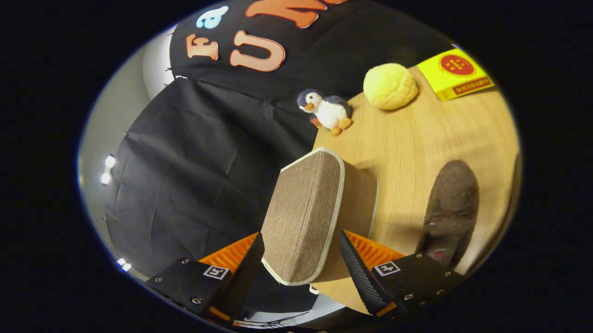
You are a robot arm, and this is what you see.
Say the depth of the storage box at <309, 213>. Answer in cm. Round it. Digits only. 21
How far into the scene is the spot at <213, 141>, counting from the camera in cm? Round it. Digits only. 84
What's the distance to the spot at <305, 78> from the camera position in cm? Round it. Digits only. 66
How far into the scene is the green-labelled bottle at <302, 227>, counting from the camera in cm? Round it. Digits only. Not found.
